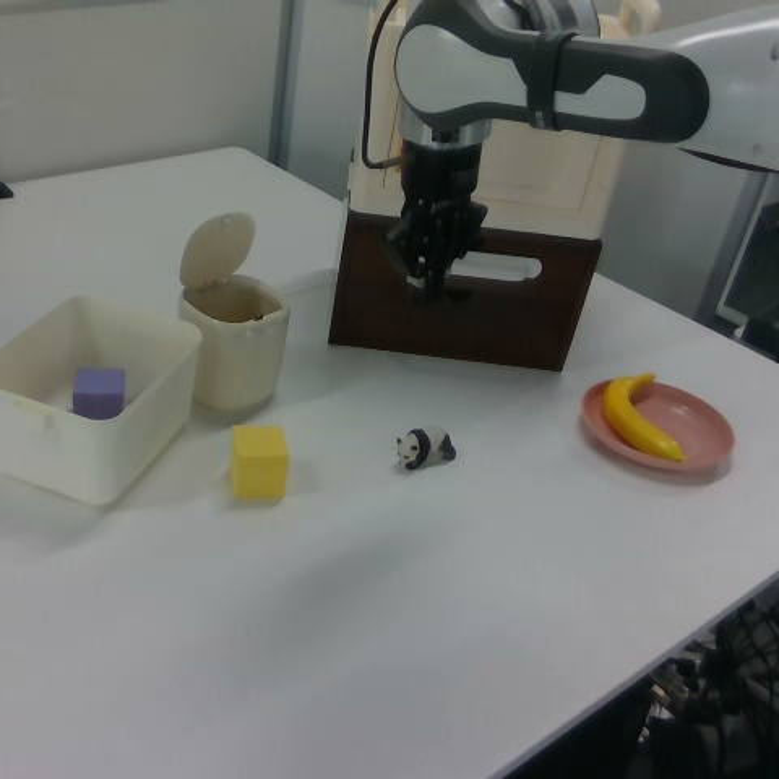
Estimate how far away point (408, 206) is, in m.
0.96
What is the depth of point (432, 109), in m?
0.78
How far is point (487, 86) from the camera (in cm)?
73.2
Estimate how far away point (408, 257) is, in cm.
97.4
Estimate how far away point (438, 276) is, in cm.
102.8
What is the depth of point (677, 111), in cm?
64.6
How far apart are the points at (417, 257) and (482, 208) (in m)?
0.08
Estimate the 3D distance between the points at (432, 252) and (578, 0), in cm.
27.3
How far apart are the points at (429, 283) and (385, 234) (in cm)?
8.3
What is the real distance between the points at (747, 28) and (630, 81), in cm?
7.5
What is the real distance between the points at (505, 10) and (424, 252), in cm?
28.2
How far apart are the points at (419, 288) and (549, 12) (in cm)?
31.5
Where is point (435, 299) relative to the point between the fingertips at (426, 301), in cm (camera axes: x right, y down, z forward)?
1.0, -0.2, 0.0
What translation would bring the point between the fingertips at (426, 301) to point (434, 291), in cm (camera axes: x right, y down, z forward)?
0.8, -1.0, -0.2
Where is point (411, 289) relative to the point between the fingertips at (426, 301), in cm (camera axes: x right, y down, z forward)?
-1.8, -1.0, -1.8
